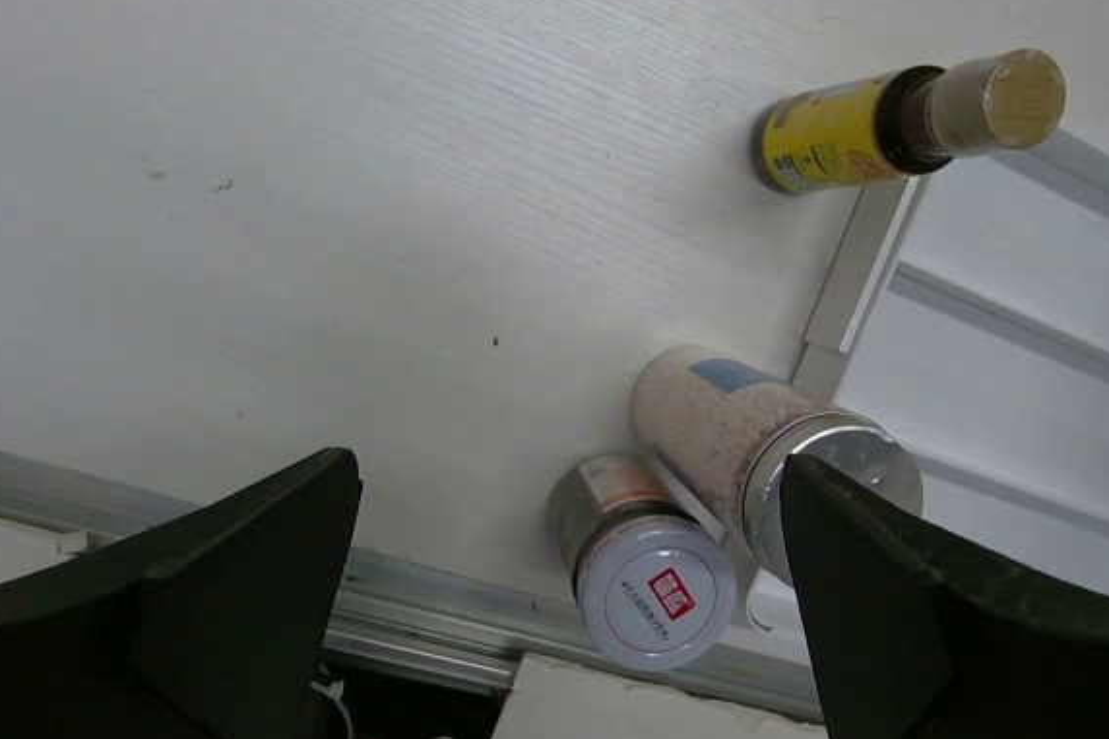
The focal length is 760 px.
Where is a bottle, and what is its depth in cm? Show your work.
Pixel: (892, 125)
Edge pixels: (897, 72), (921, 172)
Size in pixels = √((921 - 897)² + (172 - 72)²) = 103 px
Actual size ≈ 3.5 cm
Distance = focal length · actual size / size in pixels = 760 · 3.5 / 103 = 25.8 cm
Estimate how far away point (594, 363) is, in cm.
36.3
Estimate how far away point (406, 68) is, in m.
0.321
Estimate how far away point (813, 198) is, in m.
0.368
